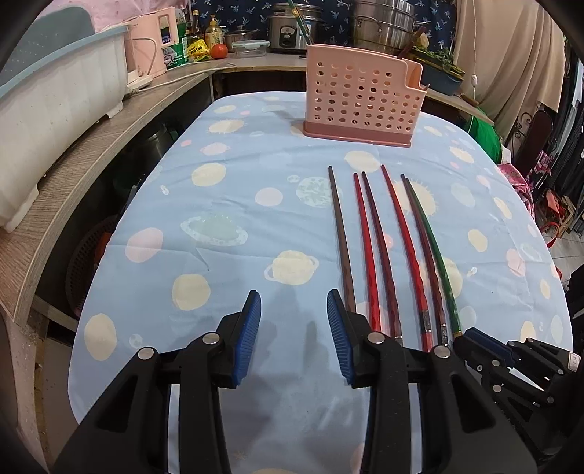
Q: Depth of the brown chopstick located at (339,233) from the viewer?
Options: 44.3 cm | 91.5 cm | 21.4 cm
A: 21.4 cm
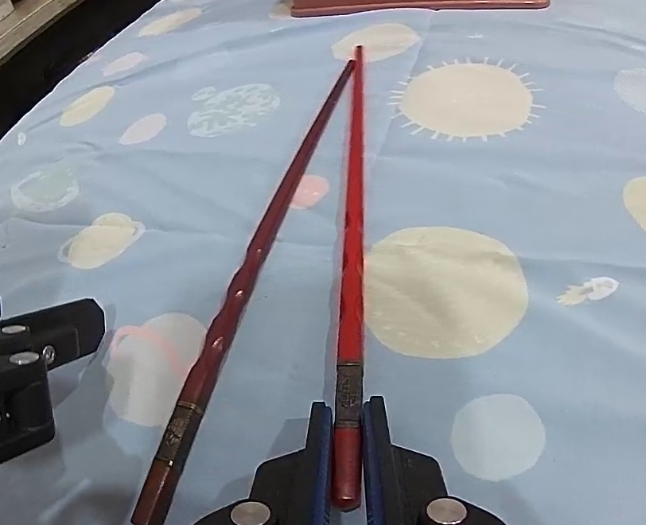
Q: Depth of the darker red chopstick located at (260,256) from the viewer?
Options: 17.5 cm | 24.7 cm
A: 17.5 cm
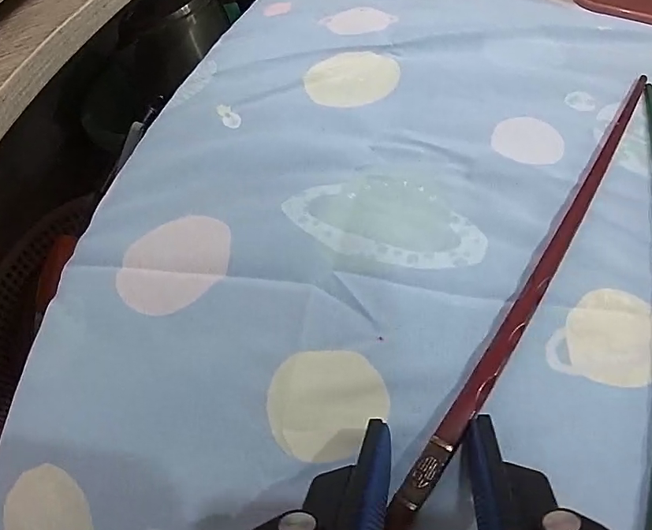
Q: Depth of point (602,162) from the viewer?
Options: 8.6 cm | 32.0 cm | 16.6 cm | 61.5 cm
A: 16.6 cm
